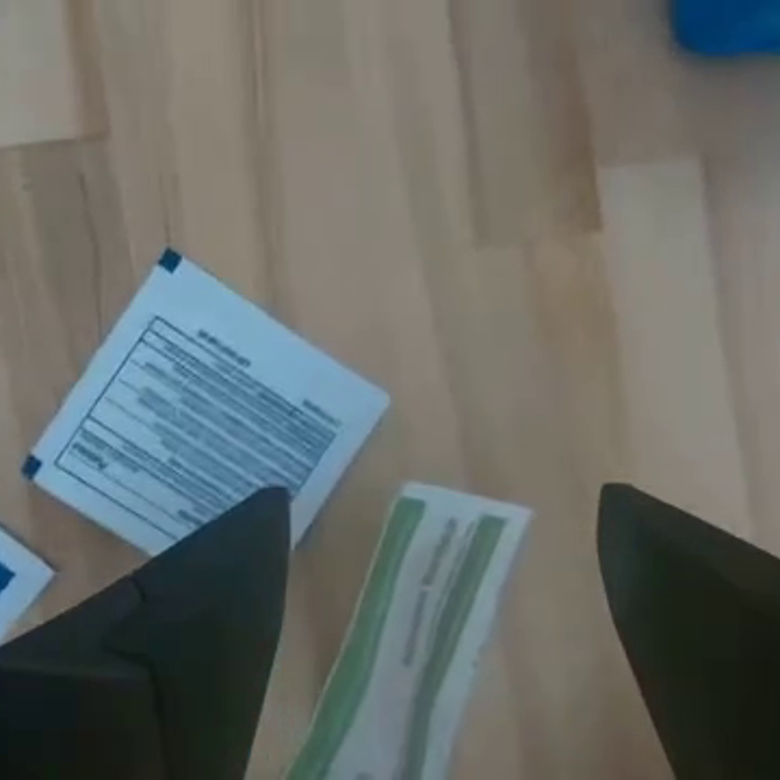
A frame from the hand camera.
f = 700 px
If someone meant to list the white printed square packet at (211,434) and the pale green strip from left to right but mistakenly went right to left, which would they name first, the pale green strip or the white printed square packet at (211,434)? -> the pale green strip
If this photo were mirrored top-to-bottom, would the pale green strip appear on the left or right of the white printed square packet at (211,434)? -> right
